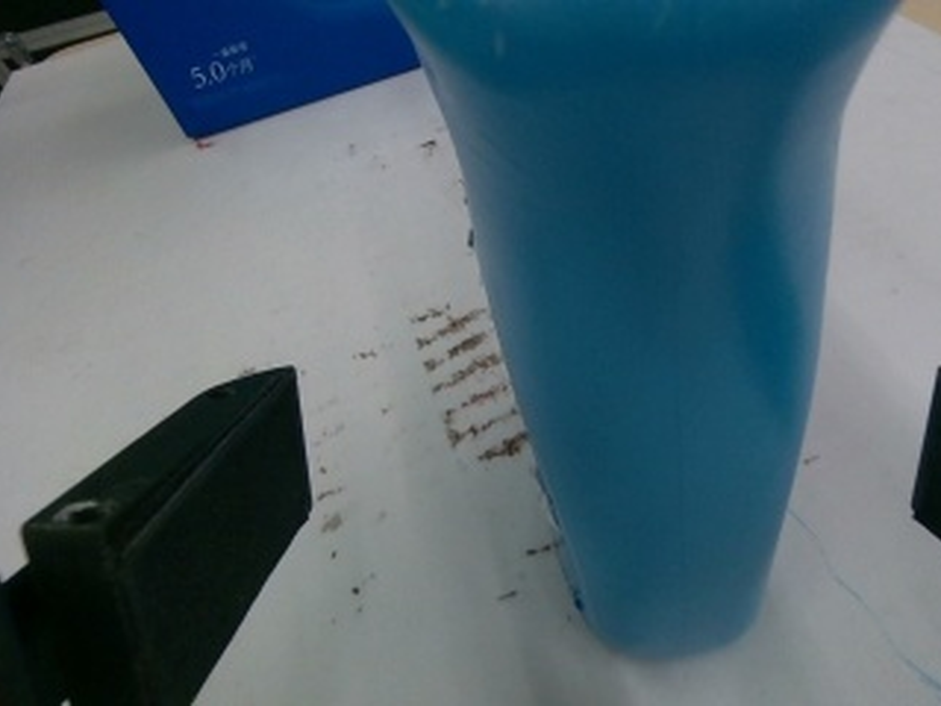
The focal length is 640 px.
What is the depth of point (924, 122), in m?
0.261
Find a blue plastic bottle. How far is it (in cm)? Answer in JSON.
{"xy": [598, 266], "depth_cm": 7.2}
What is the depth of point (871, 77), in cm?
28.8
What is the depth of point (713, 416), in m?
0.087
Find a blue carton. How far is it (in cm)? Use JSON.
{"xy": [245, 60], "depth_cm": 32.9}
